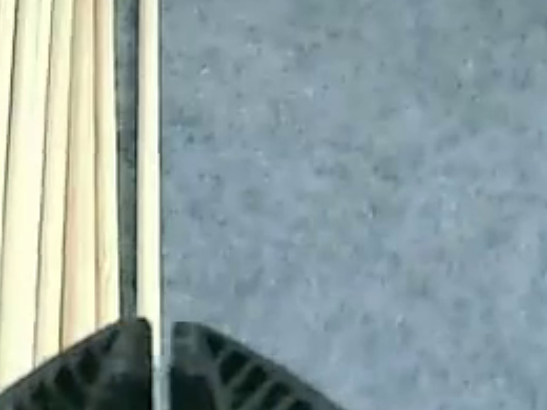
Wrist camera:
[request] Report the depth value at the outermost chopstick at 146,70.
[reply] 26.0 cm
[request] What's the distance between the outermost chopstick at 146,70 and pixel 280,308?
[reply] 7.5 cm
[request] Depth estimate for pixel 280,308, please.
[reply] 25.6 cm
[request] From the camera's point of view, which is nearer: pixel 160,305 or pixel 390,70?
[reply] pixel 160,305
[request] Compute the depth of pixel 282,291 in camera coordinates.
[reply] 25.8 cm
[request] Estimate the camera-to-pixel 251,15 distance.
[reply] 28.6 cm
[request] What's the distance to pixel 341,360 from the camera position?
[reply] 25.8 cm
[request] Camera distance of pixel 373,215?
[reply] 27.8 cm
